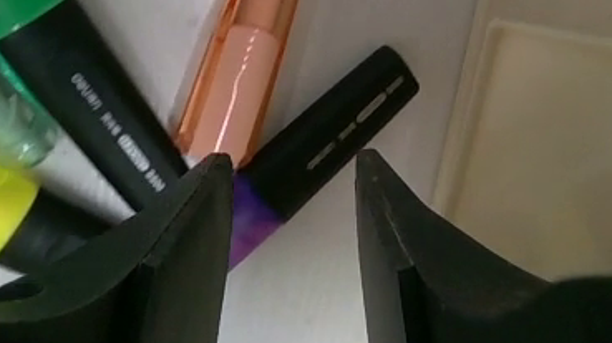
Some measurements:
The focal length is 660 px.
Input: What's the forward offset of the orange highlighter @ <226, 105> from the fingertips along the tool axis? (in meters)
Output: Looks like 0.052 m.
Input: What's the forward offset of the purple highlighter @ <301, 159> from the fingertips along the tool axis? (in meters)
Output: Looks like 0.046 m.
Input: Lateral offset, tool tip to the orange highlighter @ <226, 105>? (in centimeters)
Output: Probably 2.4 cm to the left.
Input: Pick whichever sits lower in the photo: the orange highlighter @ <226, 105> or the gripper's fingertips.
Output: The gripper's fingertips are lower in the photo.
